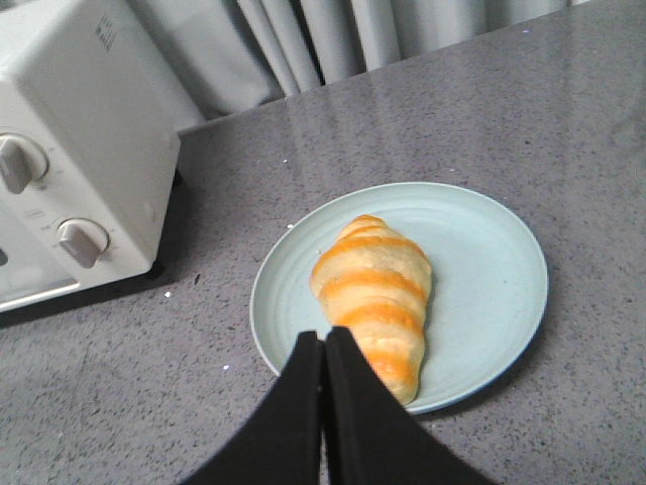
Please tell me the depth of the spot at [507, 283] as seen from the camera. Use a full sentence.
The spot at [507, 283] is at a depth of 33.4 centimeters.

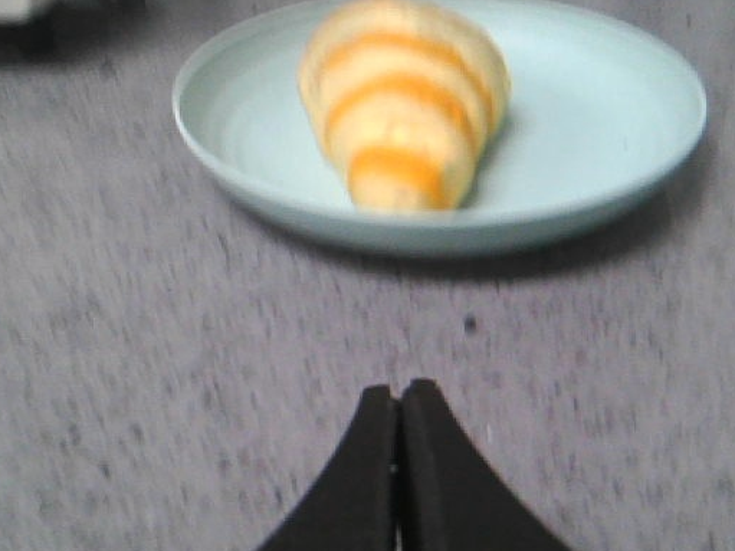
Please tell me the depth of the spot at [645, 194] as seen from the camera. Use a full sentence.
The spot at [645, 194] is at a depth of 21.6 centimeters.

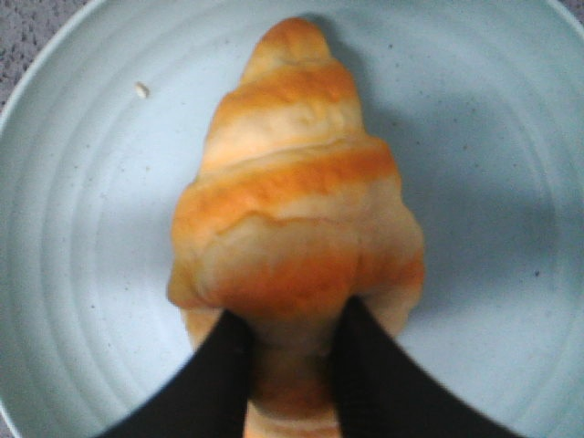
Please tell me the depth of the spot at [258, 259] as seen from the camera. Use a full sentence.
The spot at [258, 259] is at a depth of 10.1 centimeters.

